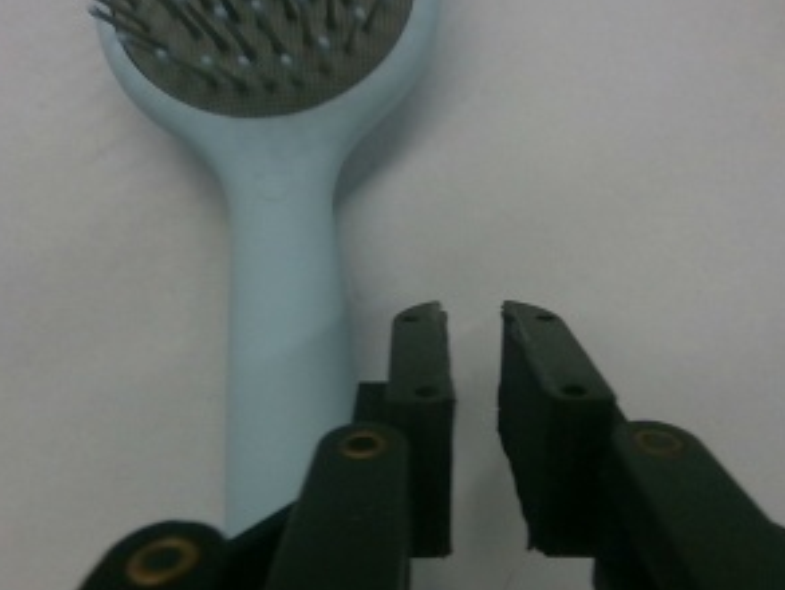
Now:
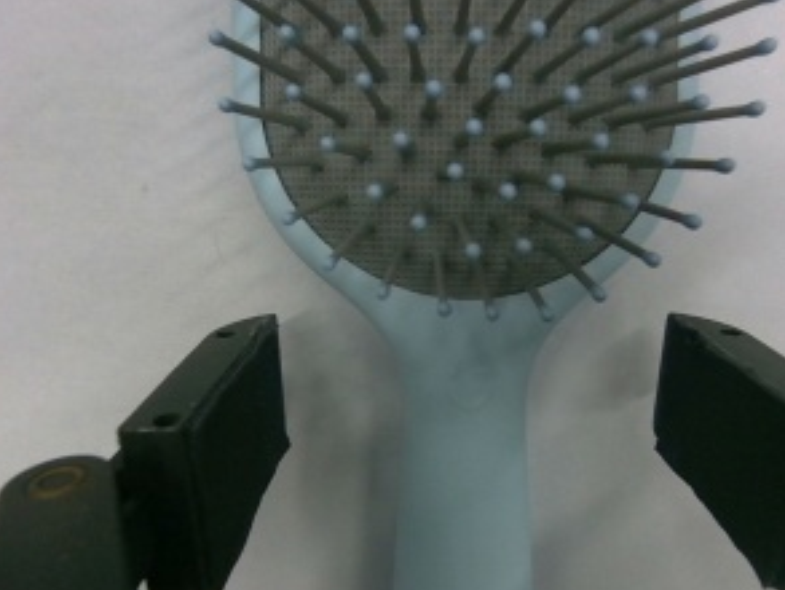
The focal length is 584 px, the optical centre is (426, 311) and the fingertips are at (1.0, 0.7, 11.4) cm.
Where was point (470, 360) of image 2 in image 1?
[271, 161]
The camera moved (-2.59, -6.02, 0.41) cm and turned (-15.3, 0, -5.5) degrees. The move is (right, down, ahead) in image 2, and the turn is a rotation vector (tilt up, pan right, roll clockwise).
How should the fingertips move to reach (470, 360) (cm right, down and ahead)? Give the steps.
In image 1: (271, 161)
Lens distortion: small
Without the rotation = (271, 161) rotated by (15.3, 0, 5.5) degrees = (278, -39)
Disparity in y = -39 - 360 = -399 px
Pixels from centre = -39 - 311 = -350 px
Depth = (focal length · move down - pixels from centre · move ahead) / disparity = (584 · (-6.02) - (-350) · 0.41) / (-399) = (-3515.68 - (-143.5)) / (-399) = -3372.18 / (-399) = 8.5 cm
Right of the camera = (x - centre x) · depth / focal length = (470 - 426) · 8.5 / 584 = 0.6 cm
Down from the camera = (y - centre y) · depth / focal length = (360 - 311) · 8.5 / 584 = 0.7 cm
Offset = (right, down, depth) - fingertips = (0.6, 0.7, 8.5) - (1.0, 0.7, 11.4) = (-0.4, 0.0, -2.9) cm
Is that point where the fingertips would close? maybe
